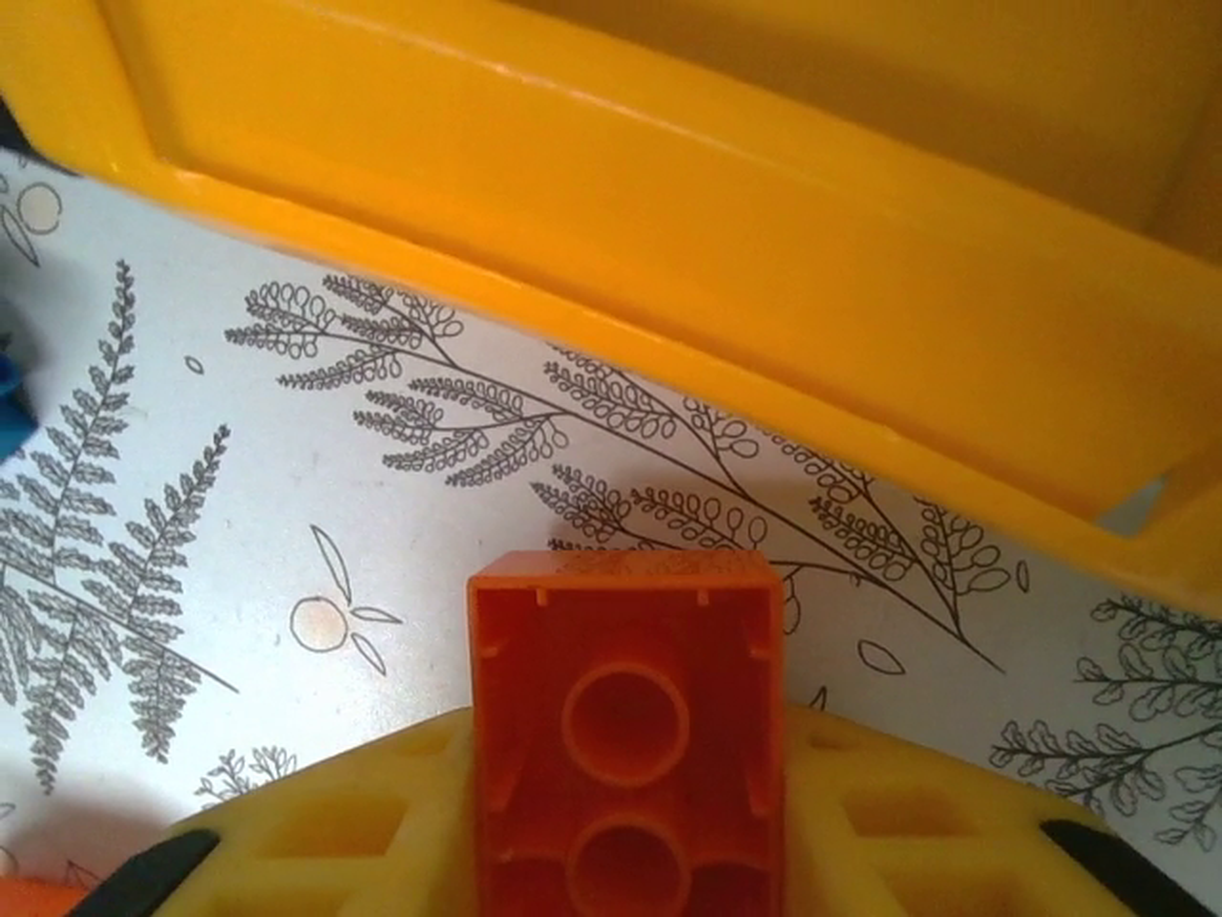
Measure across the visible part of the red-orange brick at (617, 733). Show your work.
Actual span ≈ 3.2 cm
Opposite edges: (474, 733), (781, 733)
Span in pixels = 781 − 474 = 307 px
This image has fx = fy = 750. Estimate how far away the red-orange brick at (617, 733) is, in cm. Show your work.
Depth = focal length × actual span ÷ span in pixels = 750 × 3.2 ÷ 307 = 7.8 cm
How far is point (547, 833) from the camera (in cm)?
7.8
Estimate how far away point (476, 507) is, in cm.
10.1
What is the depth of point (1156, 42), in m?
0.085
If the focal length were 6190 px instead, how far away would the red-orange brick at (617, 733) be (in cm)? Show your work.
Depth = focal length × actual span ÷ span in pixels = 6190 × 3.2 ÷ 307 = 64.5 cm
